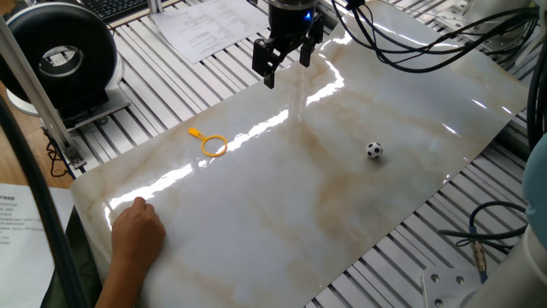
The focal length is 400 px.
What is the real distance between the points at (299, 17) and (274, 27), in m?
0.05
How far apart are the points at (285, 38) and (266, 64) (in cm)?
5.4
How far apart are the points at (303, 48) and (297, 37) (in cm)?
6.4
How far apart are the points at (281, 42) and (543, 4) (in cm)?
38.2
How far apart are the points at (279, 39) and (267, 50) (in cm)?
2.8
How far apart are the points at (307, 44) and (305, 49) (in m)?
0.04
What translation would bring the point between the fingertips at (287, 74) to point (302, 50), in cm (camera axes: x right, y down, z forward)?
2.7, -4.5, -0.2
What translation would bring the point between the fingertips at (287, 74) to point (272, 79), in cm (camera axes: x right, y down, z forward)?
-2.9, 1.7, -4.1
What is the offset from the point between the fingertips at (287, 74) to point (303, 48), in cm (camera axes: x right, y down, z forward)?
3.0, -4.6, -0.7
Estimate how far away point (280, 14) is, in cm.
61.2
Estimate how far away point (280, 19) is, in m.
0.62
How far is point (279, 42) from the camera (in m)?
0.66
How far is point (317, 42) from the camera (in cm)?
72.8
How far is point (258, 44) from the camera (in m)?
0.64
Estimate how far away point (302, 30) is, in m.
0.63
